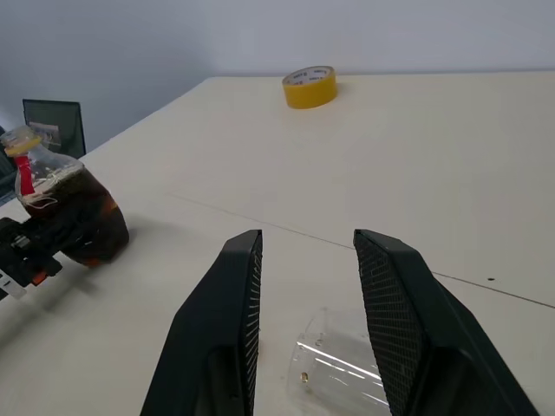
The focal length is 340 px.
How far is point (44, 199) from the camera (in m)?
0.305
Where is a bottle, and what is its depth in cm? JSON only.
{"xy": [50, 179], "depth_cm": 30.5}
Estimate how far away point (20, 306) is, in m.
0.341
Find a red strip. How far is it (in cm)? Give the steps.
Position in the image: (22, 160)
Edges: (20, 156), (28, 193)
Apparent span = sqrt((28 - 20)^2 + (193 - 156)^2) = 38 px
Real span ≈ 3.2 cm
Depth = focal length * real span / apparent span = 340 * 3.2 / 38 = 28.6 cm
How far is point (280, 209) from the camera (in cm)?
36.0
